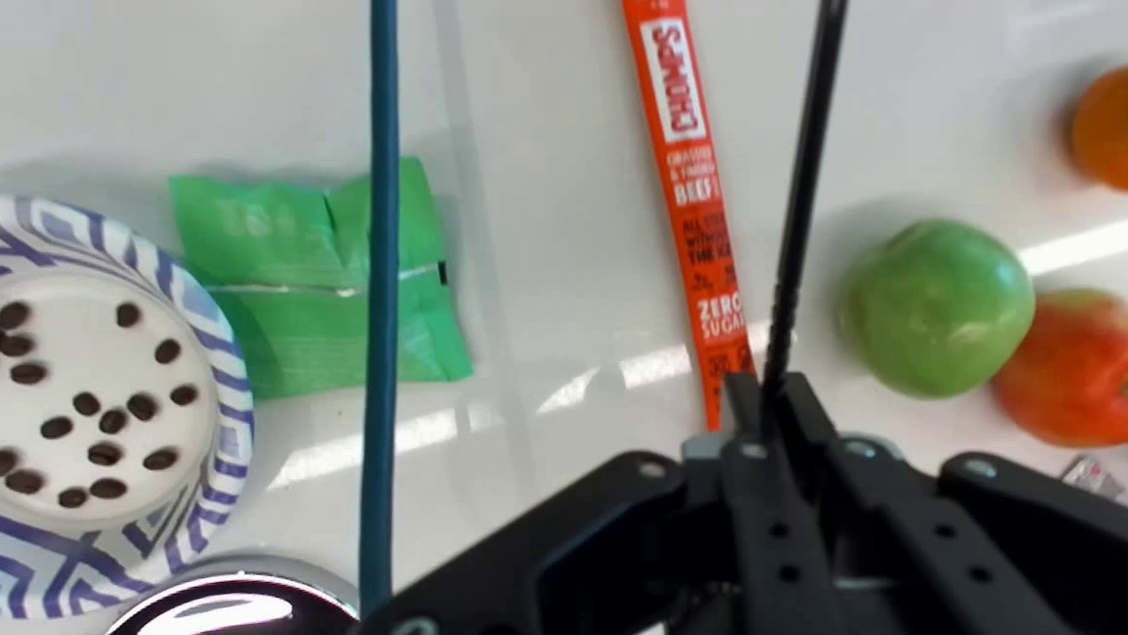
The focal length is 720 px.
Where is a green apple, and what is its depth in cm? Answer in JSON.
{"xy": [935, 302], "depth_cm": 27.2}
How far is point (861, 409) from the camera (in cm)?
33.5
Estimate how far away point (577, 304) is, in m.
0.31
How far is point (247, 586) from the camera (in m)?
0.29
